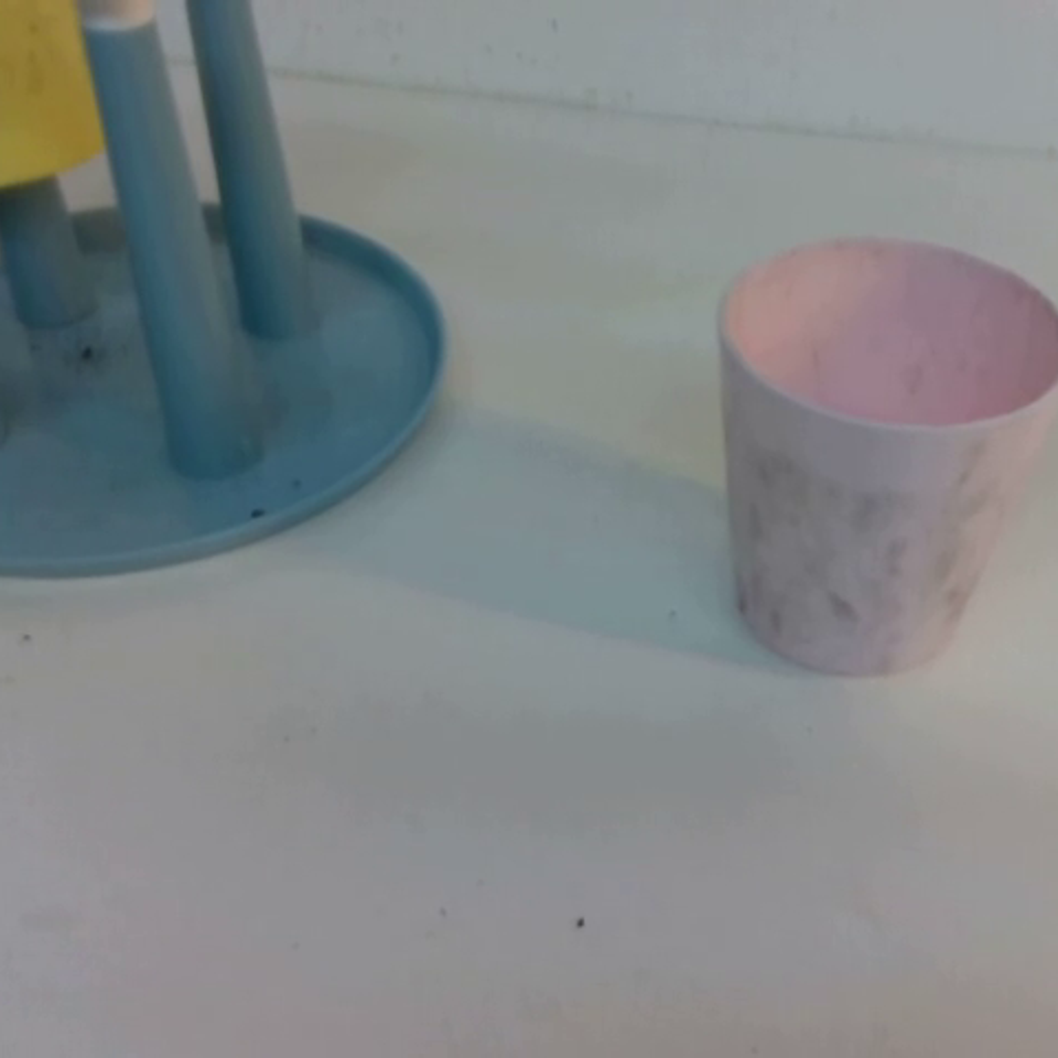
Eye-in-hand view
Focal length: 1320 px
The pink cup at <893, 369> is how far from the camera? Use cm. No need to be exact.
Approx. 34 cm

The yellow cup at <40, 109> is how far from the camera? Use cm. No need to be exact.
Approx. 39 cm

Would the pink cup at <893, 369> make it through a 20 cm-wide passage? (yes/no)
Yes

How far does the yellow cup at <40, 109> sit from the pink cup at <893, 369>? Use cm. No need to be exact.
Approx. 26 cm

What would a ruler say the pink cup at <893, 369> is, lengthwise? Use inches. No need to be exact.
Approx. 4 in

